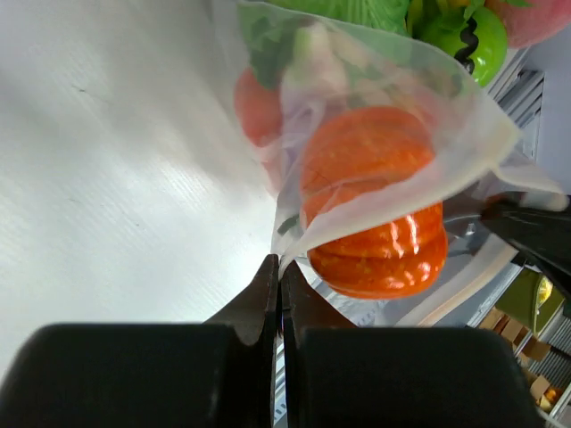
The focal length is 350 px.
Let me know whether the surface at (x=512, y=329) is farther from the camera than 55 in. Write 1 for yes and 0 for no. 1
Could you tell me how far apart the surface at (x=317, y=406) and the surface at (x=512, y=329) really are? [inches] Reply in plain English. Looks like 145.0 in.
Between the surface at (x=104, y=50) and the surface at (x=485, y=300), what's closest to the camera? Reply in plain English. The surface at (x=104, y=50).
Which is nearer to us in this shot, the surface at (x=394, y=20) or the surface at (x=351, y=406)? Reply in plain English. The surface at (x=351, y=406) sits closer.
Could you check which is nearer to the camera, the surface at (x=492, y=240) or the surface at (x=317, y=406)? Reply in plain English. the surface at (x=317, y=406)
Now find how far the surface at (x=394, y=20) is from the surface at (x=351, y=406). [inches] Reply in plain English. Around 10.1 in.
